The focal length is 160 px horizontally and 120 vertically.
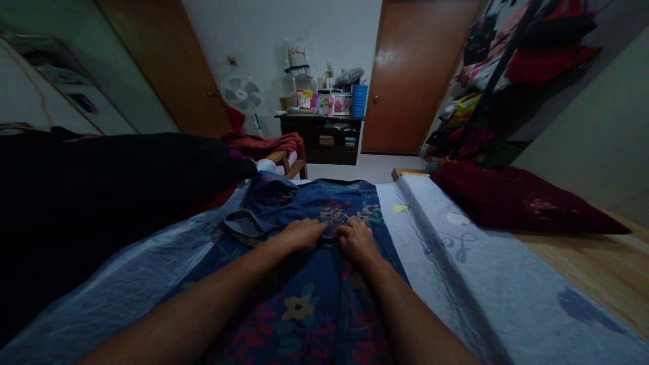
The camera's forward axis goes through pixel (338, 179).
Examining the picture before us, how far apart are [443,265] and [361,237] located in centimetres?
17.9

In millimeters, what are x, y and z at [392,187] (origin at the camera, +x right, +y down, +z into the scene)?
(221, 42, 642)

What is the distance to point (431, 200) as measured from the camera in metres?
0.493

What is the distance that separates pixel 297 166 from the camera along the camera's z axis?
97.8 centimetres

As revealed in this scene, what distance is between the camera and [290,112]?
1.554m

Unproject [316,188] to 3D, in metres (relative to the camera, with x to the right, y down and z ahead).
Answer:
(-0.082, 0.043, 0.598)

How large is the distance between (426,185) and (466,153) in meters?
0.930

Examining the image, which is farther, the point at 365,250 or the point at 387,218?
the point at 387,218

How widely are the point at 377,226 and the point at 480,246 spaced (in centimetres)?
22.2

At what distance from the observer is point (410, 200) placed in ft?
1.719

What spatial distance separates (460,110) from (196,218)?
1.913 m

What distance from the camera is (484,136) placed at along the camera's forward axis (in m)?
1.166

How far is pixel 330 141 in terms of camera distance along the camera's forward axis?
6.045 ft

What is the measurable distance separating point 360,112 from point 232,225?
162.0cm

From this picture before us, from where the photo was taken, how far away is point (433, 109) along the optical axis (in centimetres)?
200.7

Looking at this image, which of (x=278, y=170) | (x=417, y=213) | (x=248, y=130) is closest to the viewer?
(x=417, y=213)

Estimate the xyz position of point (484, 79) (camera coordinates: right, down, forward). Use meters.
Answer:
(1.064, -0.971, 1.143)

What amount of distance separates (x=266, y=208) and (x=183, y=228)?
0.188m

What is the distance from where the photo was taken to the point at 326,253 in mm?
357

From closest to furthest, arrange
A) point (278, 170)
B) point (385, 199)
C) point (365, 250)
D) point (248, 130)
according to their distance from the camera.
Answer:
point (365, 250), point (385, 199), point (278, 170), point (248, 130)

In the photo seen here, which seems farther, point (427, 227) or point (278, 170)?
point (278, 170)

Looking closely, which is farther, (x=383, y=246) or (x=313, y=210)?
(x=313, y=210)

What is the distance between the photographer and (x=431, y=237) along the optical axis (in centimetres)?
38.0
